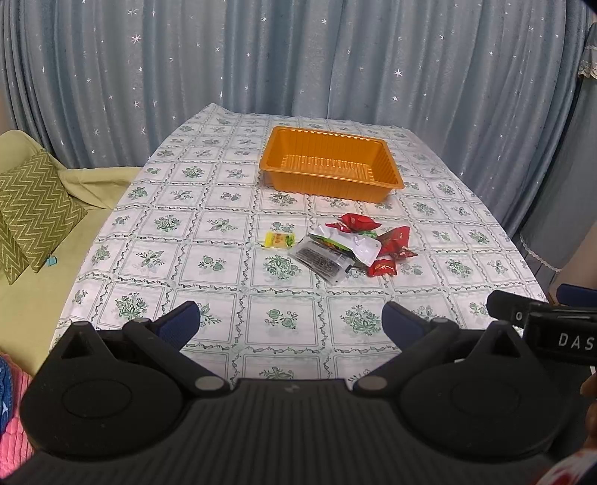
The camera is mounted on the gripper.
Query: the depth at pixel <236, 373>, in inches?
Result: 10.8 inches from the camera.
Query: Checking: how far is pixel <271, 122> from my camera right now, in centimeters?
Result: That's 85.4 centimeters.
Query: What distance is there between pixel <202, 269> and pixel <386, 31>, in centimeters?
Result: They're about 98.2 centimeters apart.
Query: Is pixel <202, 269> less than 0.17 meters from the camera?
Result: No.
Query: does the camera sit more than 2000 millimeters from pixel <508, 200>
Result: No.
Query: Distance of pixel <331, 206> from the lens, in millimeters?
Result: I'd say 521 millimeters.
